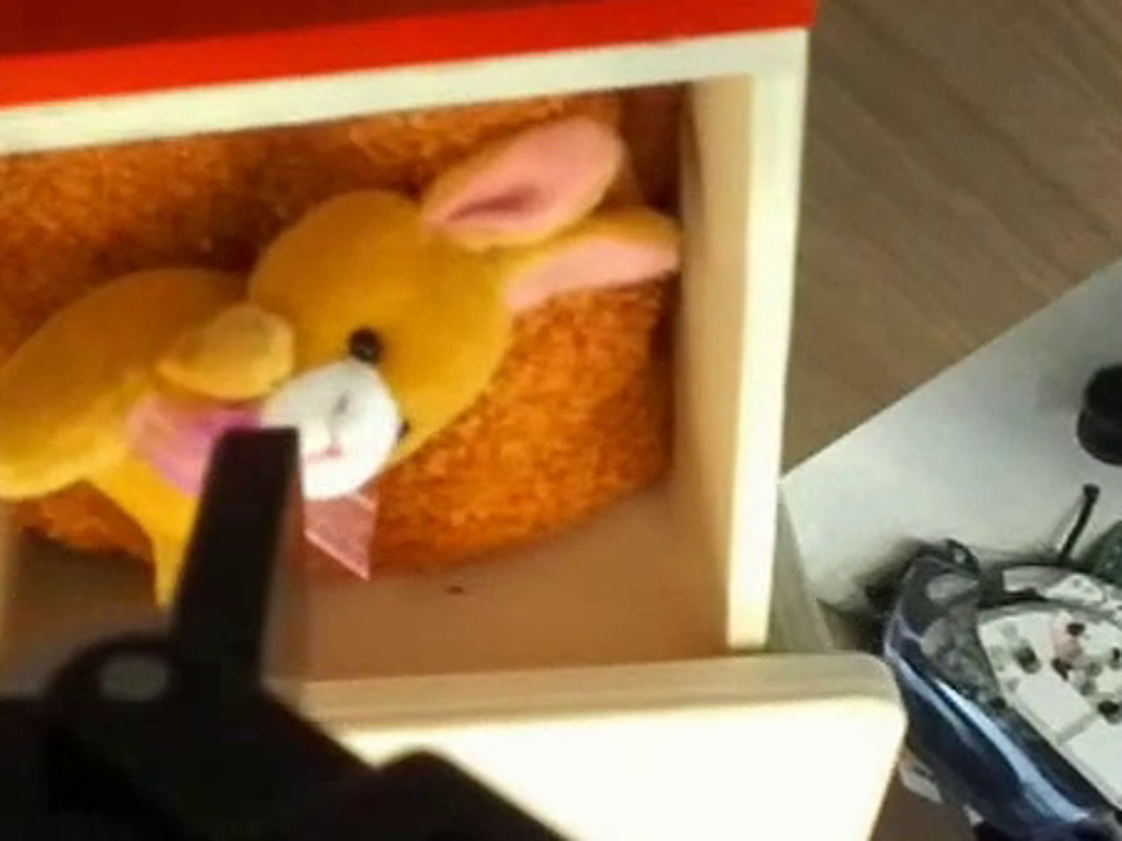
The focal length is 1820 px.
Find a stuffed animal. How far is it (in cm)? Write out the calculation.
Position in the image: (338, 343)
Edges: (32, 497), (612, 181)
Apparent size = sqrt((612 - 32)^2 + (497 - 181)^2) = 660 px
Real size: about 8.3 cm
Distance = focal length * real size / apparent size = 1820 * 8.3 / 660 = 22.9 cm
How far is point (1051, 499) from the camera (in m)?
1.483
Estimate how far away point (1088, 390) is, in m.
1.397
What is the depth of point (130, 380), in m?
0.221
